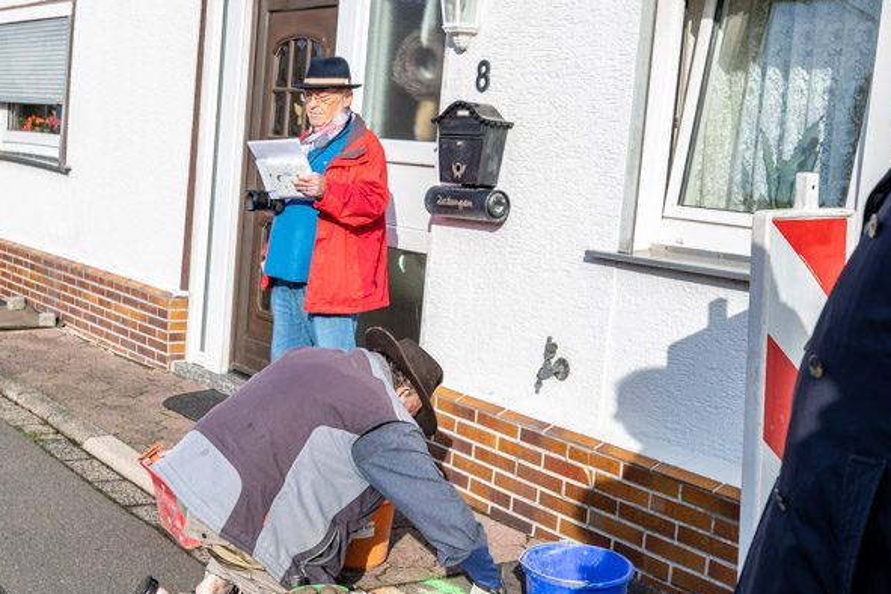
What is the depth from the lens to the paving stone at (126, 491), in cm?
626.2
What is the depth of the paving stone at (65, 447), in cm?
700.6
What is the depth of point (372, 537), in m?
5.258
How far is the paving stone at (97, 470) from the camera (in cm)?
661.3
